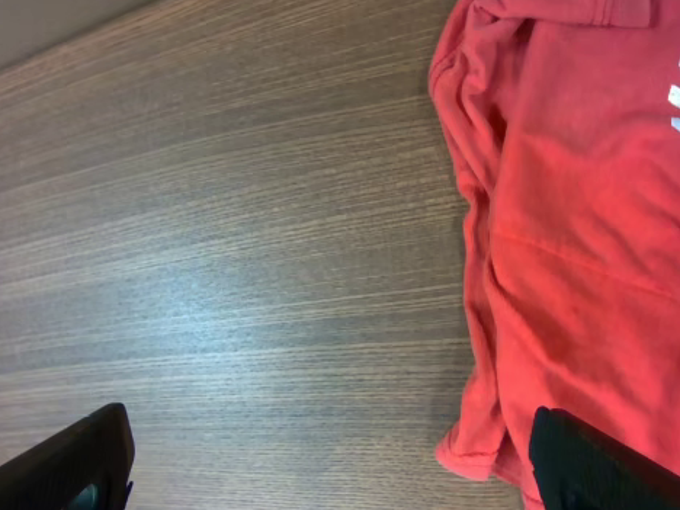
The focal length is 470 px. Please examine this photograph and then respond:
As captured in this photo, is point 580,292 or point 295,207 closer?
point 580,292

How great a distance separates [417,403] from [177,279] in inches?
6.31

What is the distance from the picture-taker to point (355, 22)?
0.259 m

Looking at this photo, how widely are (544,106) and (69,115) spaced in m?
0.310

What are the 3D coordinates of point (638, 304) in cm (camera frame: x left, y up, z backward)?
(-12.7, -2.1, -19.9)

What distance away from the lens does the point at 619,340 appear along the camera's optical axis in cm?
20.1

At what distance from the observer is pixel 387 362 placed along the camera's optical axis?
0.241 metres

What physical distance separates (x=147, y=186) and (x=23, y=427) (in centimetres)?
19.5

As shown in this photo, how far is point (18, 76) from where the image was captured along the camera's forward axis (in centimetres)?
35.2

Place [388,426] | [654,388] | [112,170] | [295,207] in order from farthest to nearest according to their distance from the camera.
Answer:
[112,170], [295,207], [388,426], [654,388]

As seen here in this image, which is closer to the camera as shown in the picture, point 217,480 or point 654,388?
point 654,388

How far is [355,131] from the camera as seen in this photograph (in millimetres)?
255

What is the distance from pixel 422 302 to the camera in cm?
23.7

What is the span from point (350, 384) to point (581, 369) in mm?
110

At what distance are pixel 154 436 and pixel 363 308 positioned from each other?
15.8 centimetres

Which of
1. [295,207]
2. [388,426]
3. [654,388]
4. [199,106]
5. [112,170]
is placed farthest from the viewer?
[112,170]

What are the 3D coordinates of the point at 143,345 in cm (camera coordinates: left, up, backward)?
(12.4, -5.7, -29.7)

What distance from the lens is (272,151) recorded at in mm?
272

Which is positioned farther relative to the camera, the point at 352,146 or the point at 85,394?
the point at 85,394

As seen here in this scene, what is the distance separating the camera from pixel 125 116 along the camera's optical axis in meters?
0.313

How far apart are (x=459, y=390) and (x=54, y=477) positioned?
7.53 inches

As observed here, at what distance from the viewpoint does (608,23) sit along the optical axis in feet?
0.668

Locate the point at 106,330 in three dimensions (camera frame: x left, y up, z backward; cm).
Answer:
(15.3, -5.0, -30.8)
